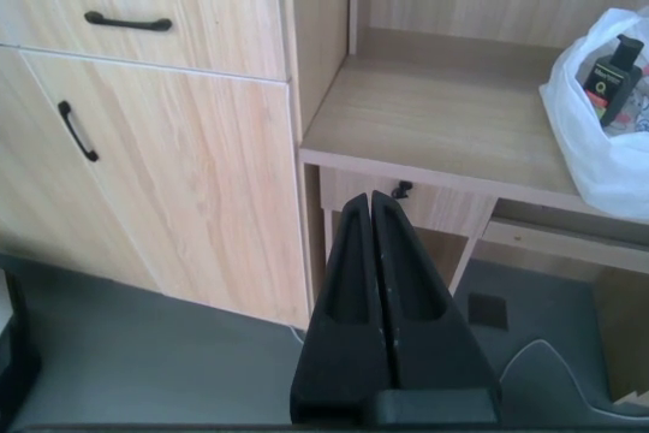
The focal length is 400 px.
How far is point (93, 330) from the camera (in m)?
0.96
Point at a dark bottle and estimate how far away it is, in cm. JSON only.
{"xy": [614, 76], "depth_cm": 52.2}
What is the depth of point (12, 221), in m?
0.88
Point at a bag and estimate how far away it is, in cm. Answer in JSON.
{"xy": [638, 162], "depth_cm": 42.0}
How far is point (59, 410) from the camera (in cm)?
84.9
